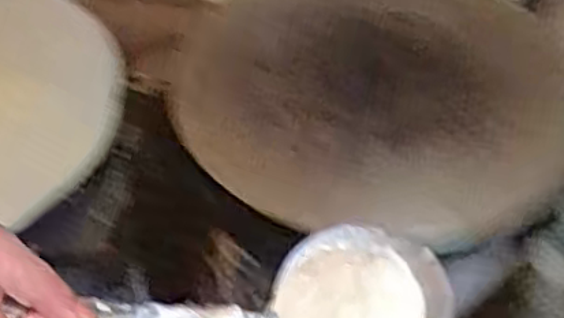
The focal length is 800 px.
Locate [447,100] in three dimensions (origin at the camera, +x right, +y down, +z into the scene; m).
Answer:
(0.159, -0.057, 0.787)

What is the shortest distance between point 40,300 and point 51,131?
452 millimetres

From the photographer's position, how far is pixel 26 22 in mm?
795

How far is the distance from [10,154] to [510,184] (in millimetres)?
467

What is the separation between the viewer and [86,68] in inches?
30.84

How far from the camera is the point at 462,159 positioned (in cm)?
71.3

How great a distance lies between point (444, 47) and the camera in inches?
33.51

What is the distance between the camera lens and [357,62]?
86.7 centimetres

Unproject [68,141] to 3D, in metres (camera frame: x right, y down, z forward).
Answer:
(-0.208, -0.017, 0.771)

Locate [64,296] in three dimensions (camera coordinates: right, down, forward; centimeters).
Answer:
(-9.5, 6.0, 34.9)

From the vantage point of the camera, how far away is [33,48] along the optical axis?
78.3cm

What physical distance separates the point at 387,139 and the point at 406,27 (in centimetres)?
18.4

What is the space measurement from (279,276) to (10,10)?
1.598 feet

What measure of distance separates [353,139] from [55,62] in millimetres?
304

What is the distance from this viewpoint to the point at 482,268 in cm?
66.2

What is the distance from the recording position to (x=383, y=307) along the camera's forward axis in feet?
1.409

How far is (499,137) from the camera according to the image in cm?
73.4
